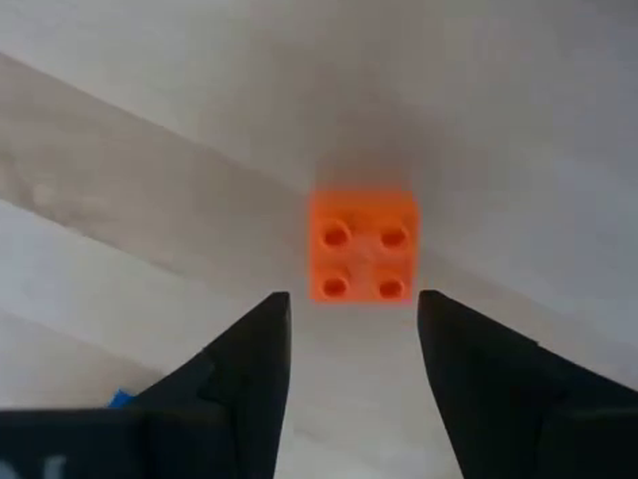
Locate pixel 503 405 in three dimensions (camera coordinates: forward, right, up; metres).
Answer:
(0.069, 0.029, -0.026)

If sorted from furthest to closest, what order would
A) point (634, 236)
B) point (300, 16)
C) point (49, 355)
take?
point (49, 355) → point (634, 236) → point (300, 16)

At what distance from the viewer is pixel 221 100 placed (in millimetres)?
136

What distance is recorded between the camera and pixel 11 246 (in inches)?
6.23

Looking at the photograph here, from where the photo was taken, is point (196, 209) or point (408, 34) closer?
point (408, 34)

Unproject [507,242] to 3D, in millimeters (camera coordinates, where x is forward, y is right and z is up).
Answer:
(151, 65, -1)

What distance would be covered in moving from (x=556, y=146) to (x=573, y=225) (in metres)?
0.028

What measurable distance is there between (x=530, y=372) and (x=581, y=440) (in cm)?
1.4

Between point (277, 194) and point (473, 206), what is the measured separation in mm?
65

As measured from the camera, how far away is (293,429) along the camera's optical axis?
7.36 inches

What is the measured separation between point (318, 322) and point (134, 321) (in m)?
0.071

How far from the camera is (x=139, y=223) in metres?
0.153

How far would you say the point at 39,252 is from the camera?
158 mm

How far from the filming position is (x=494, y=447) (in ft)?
0.238

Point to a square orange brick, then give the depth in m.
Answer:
[361,249], 0.131 m

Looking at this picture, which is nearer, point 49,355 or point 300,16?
point 300,16

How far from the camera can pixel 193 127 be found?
139mm

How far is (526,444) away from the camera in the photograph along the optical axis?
0.209 feet
